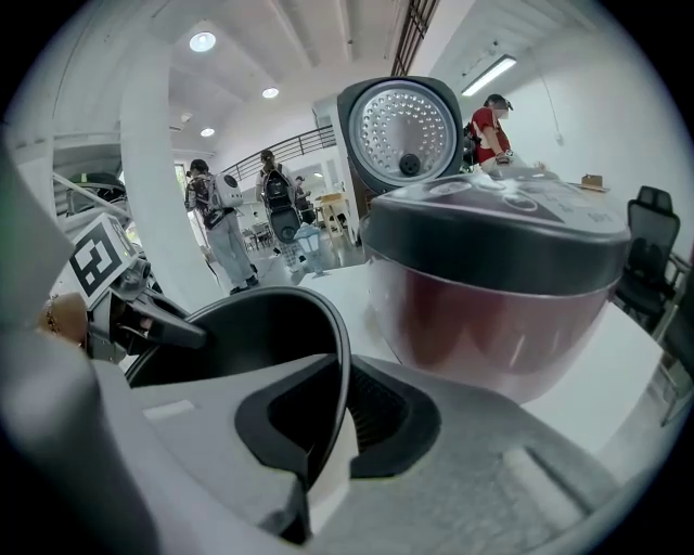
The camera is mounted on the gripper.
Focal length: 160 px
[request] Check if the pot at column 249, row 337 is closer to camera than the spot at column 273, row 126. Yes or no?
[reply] yes
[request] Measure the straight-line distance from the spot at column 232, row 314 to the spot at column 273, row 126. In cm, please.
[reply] Around 735cm, point to point.
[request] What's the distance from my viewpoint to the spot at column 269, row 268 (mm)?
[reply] It's 2674mm away.
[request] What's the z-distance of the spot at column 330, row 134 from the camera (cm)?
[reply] Close to 477cm.
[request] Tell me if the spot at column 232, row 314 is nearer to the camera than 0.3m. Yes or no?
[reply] yes
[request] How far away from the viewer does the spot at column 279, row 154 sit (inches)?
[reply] I'd say 200in.
